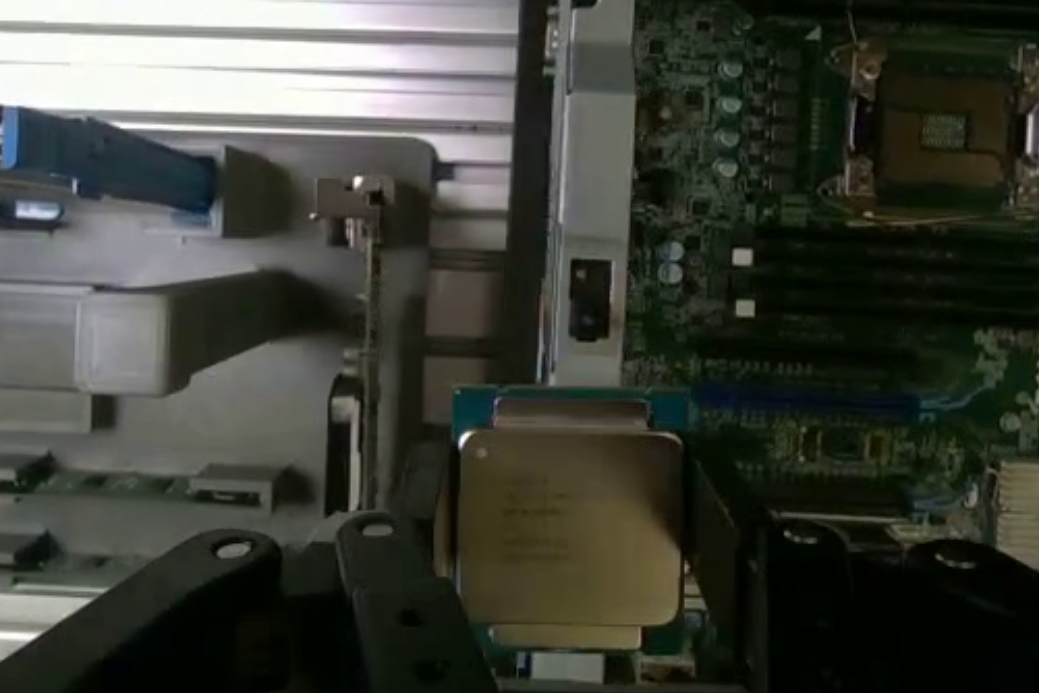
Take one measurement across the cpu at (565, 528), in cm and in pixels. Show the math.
Physical span ≈ 4.4 cm
Edge pixels: (561, 648), (570, 389)
Span in pixels = √((570 - 561)² + (648 - 389)²) = 259 px
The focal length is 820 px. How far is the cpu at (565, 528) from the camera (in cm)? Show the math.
Depth = focal length · physical span / span in pixels = 820 · 4.4 / 259 = 13.9 cm
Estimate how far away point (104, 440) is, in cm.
36.5
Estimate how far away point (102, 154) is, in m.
0.243
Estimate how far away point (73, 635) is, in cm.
8.2
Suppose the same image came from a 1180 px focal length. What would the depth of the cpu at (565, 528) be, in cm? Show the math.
Depth = focal length · physical span / span in pixels = 1180 · 4.4 / 259 = 20.0 cm
